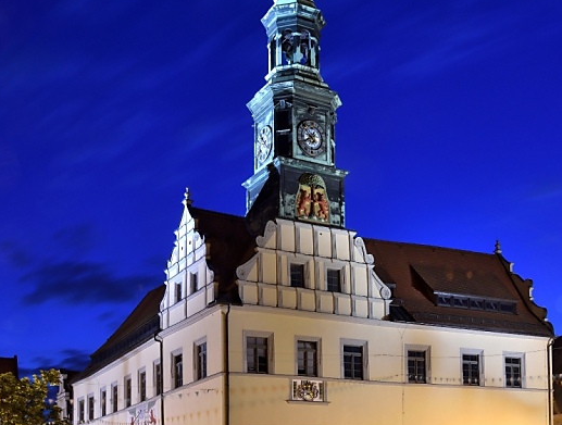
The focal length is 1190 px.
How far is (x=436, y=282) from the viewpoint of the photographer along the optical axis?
5629 cm

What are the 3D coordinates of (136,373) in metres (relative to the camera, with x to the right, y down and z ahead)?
(-6.96, 7.75, 57.78)

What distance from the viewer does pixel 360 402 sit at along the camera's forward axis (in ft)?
165

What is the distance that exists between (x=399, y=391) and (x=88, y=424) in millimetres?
22204

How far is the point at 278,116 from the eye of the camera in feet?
183

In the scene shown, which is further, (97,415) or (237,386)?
(97,415)

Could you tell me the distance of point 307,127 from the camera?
183ft

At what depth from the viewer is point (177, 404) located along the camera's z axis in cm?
5111

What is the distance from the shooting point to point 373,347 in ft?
168

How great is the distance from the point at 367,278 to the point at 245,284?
6.45 metres

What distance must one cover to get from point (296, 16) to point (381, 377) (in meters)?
18.4

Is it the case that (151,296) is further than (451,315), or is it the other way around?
(151,296)

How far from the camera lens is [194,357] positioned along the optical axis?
49848mm

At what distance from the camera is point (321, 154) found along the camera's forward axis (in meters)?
55.9

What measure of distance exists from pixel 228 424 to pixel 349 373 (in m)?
6.55

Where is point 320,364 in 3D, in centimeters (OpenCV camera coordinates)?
(163, 632, 4951)

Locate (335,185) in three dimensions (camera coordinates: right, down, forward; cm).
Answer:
(253, -126, 5552)

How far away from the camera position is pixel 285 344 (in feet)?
159

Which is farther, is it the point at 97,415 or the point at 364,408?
the point at 97,415

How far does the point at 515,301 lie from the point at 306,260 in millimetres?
13146

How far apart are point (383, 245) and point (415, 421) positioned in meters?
9.42
